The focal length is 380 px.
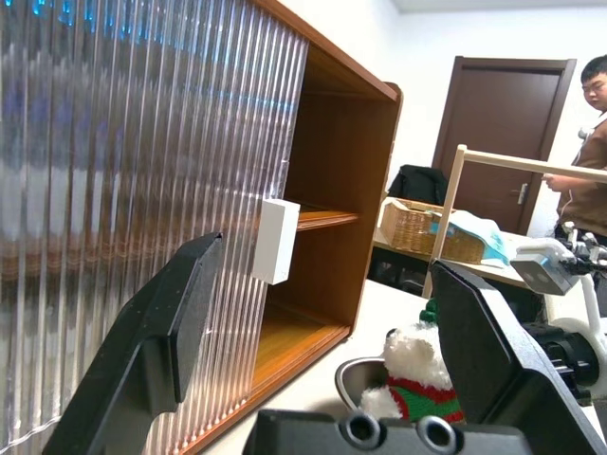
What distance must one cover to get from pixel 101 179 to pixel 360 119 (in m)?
0.353

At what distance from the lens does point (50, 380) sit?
0.167m

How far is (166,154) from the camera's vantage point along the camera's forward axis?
19.1cm

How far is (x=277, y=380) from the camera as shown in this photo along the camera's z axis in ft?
1.215

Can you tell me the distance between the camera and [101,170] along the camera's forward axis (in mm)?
165

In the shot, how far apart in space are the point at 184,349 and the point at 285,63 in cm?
22.5

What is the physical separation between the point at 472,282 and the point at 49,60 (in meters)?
0.164

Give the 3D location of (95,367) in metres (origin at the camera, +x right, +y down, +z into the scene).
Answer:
(-0.038, 0.025, 0.067)

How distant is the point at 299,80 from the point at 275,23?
0.044 m

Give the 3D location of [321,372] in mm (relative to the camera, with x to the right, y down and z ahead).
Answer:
(20, 167, 432)

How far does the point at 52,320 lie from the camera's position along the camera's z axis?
16.2 cm

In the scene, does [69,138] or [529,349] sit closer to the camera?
[529,349]

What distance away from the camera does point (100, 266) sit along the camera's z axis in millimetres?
175

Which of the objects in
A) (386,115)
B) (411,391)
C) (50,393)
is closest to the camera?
(50,393)

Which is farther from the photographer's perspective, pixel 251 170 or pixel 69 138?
pixel 251 170

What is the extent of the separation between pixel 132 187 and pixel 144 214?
0.016 metres

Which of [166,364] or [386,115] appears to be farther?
[386,115]

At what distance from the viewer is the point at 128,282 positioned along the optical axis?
0.190 meters

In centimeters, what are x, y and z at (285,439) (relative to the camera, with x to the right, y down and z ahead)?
(-0.3, 3.0, 5.3)

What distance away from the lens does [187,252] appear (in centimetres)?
9.2

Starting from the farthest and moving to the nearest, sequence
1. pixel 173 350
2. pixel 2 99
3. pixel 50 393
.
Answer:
1. pixel 50 393
2. pixel 2 99
3. pixel 173 350

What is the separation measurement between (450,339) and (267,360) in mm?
329

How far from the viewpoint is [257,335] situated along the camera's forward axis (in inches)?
12.30
